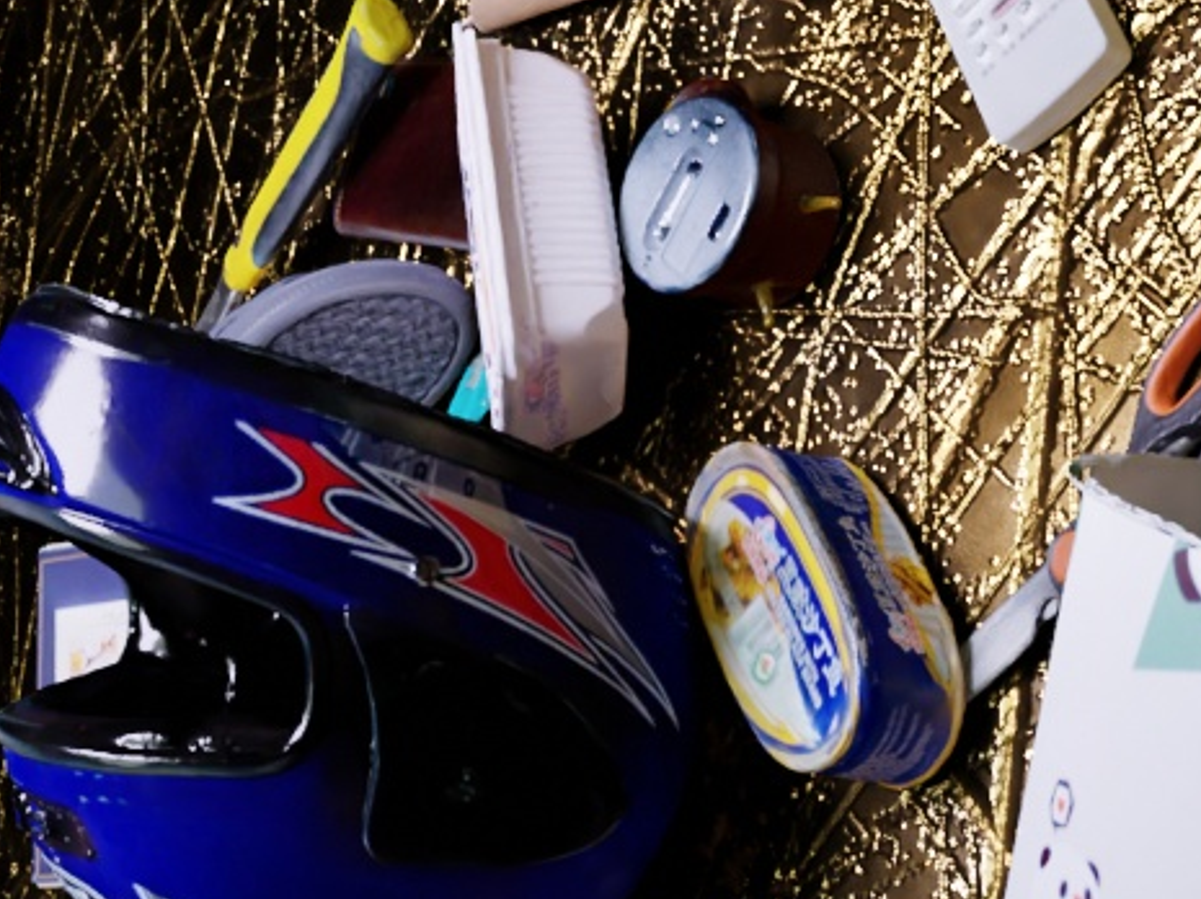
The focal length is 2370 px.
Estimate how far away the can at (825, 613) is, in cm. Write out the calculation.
Edges: (743, 441), (901, 787)
Actual size: about 14.3 cm
Size in the image = sqrt((901 - 743)^2 + (787 - 441)^2) = 380 px
Depth = focal length * actual size / size in the image = 2370 * 14.3 / 380 = 89.2 cm
